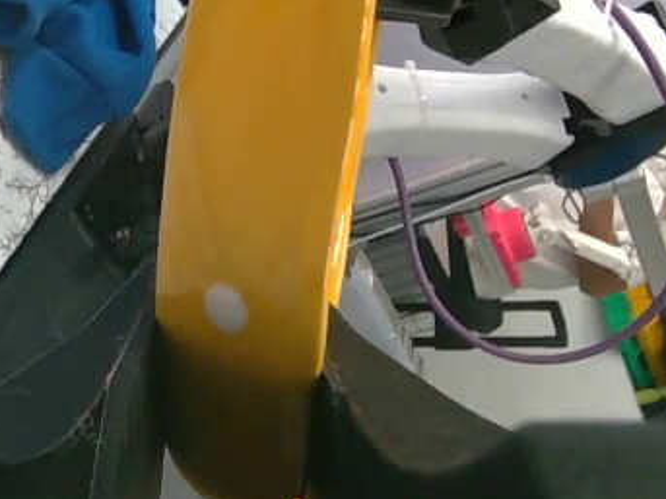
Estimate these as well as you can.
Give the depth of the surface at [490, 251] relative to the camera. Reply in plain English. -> By my estimate, the surface at [490, 251] is 161.8 centimetres from the camera.
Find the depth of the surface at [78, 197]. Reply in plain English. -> The z-distance from the camera to the surface at [78, 197] is 45.8 centimetres.
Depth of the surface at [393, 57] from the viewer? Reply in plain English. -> The camera is separated from the surface at [393, 57] by 78.8 centimetres.
